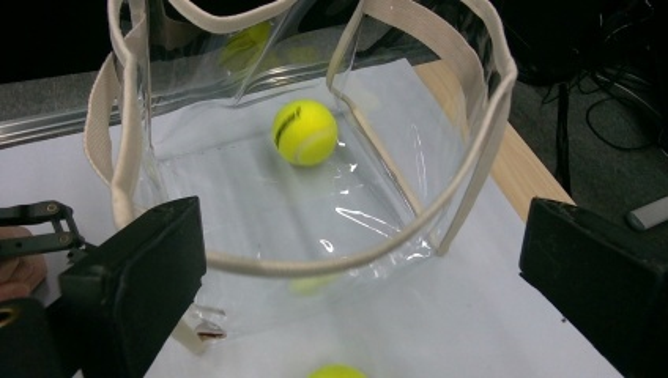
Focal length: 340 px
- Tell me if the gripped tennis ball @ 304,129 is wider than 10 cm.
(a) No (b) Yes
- a
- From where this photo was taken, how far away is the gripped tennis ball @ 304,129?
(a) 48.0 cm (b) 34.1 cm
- b
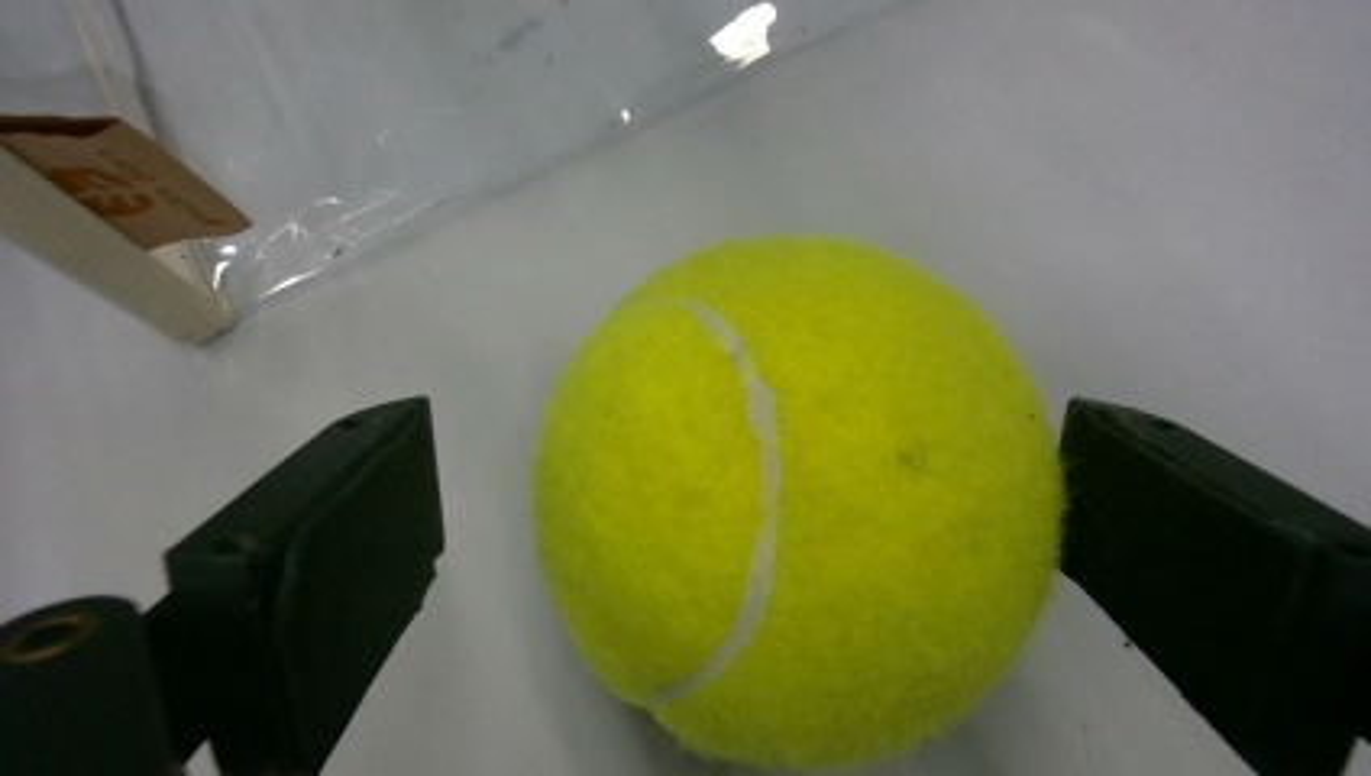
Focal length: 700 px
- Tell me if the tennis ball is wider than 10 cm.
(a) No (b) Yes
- a
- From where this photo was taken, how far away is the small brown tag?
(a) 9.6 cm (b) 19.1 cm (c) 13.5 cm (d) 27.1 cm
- a
